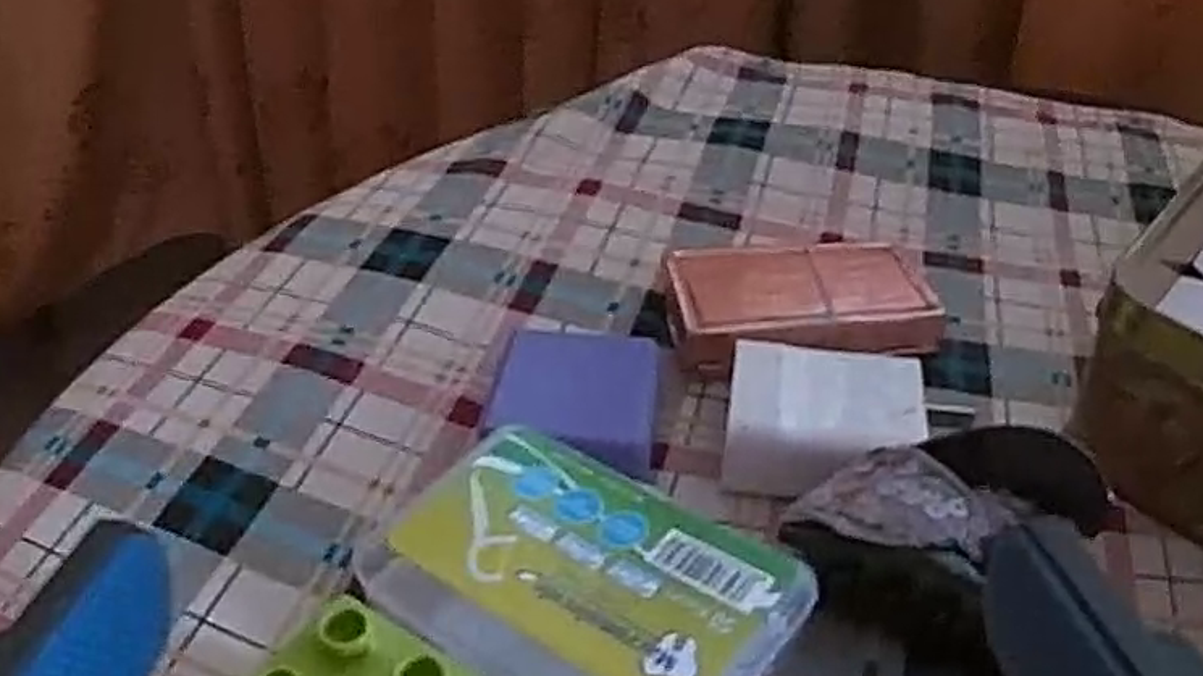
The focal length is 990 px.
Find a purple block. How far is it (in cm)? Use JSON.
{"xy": [580, 396], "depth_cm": 22.9}
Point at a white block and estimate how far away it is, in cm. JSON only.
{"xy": [822, 420], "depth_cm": 21.6}
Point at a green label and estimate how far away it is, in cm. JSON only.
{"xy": [588, 605], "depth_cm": 17.0}
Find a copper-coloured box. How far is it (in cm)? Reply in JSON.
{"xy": [806, 299], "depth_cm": 26.2}
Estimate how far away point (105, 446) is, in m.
0.224
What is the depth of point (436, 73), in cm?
87.7
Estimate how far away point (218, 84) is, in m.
1.100
